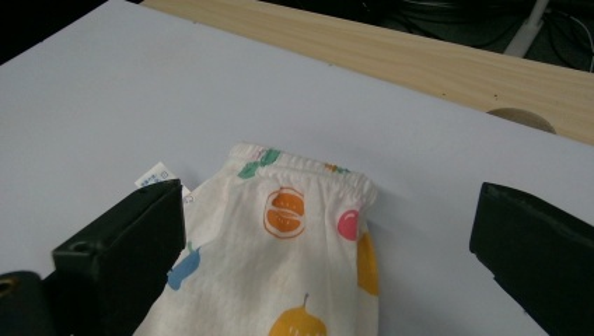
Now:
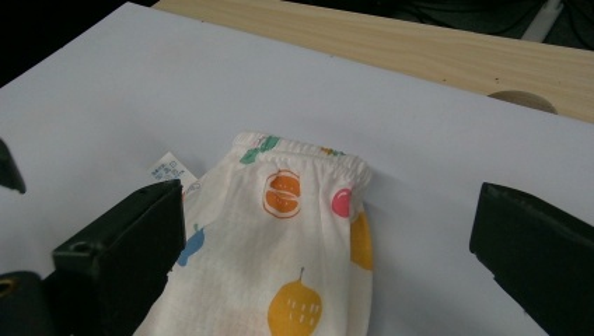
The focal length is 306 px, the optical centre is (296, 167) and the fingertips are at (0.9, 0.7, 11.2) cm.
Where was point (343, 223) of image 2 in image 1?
[350, 246]
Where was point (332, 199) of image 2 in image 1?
[338, 220]
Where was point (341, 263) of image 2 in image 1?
[347, 289]
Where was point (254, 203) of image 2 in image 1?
[254, 222]
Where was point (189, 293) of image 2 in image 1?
[182, 319]
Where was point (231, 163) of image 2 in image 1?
[228, 176]
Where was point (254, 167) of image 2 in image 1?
[253, 182]
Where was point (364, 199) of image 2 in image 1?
[368, 218]
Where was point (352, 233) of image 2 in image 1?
[358, 256]
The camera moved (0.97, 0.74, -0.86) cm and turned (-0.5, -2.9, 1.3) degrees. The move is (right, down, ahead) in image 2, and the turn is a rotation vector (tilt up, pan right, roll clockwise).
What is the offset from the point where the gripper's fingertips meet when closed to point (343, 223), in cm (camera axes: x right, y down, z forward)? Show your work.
Match in image 1: (350, 246)
Lens distortion: small
Corrected for the turn = (350, 246) rotated by (0.5, 2.9, -1.3) degrees = (368, 243)
Parallax in x = 368 - 343 = 25 px
Pixels from centre = 368 - 296 = 72 px
Depth = (focal length * move right - pixels from centre * move ahead) / parallax = (306 * 0.97 - 72 * (-0.86)) / 25 = (296.82 - (-61.92)) / 25 = 358.74 / 25 = 14.3 cm
Right of the camera = (x - centre x) * depth / focal length = (343 - 296) * 14.3 / 306 = 2.2 cm
Down from the camera = (y - centre y) * depth / focal length = (223 - 167) * 14.3 / 306 = 2.6 cm
From the fingertips = (right, down, depth) - fingertips = (2.2, 2.6, 14.3) - (0.9, 0.7, 11.2) = (1.3, 1.9, 3.1) cm
Between the fingers? no
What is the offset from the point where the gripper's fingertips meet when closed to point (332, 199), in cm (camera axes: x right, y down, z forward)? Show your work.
Match in image 1: (338, 220)
Lens distortion: small
Corrected for the turn = (338, 220) rotated by (0.5, 2.9, -1.3) degrees = (355, 217)
Parallax in x = 355 - 332 = 23 px
Pixels from centre = 355 - 296 = 59 px
Depth = (focal length * move right - pixels from centre * move ahead) / parallax = (306 * 0.97 - 59 * (-0.86)) / 23 = (296.82 - (-50.74)) / 23 = 347.56 / 23 = 15.1 cm
Right of the camera = (x - centre x) * depth / focal length = (332 - 296) * 15.1 / 306 = 1.8 cm
Down from the camera = (y - centre y) * depth / focal length = (199 - 167) * 15.1 / 306 = 1.6 cm
From the fingertips = (right, down, depth) - fingertips = (1.8, 1.6, 15.1) - (0.9, 0.7, 11.2) = (0.9, 0.9, 3.9) cm
Between the fingers? no
